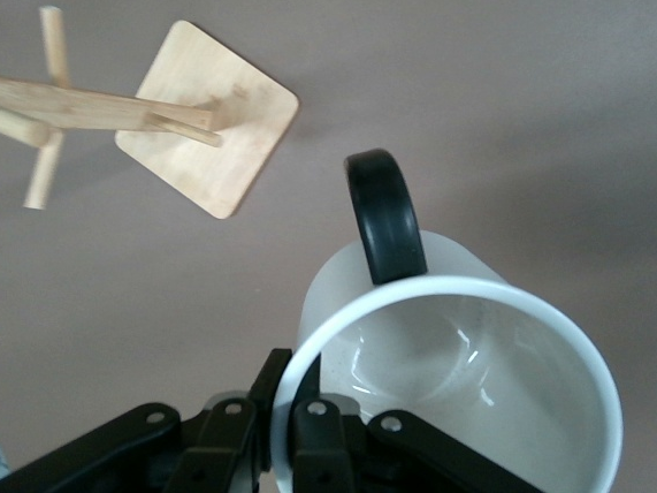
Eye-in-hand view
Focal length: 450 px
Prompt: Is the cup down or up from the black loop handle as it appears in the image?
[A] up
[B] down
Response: [B] down

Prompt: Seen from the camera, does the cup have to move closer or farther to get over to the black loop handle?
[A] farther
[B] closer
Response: [B] closer

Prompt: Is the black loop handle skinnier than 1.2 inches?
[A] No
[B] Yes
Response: [B] Yes

